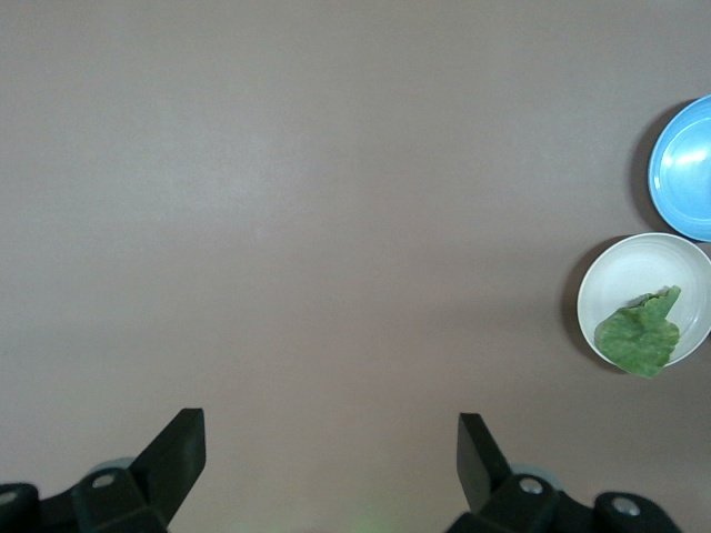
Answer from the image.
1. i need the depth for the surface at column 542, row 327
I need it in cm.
Approximately 63 cm.
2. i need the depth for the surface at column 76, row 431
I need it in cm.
Approximately 67 cm.
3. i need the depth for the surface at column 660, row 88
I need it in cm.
Approximately 58 cm.
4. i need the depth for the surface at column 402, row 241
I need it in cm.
Approximately 62 cm.
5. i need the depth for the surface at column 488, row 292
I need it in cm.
Approximately 63 cm.
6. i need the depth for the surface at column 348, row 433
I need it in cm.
Approximately 66 cm.
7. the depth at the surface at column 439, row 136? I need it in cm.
Approximately 60 cm.
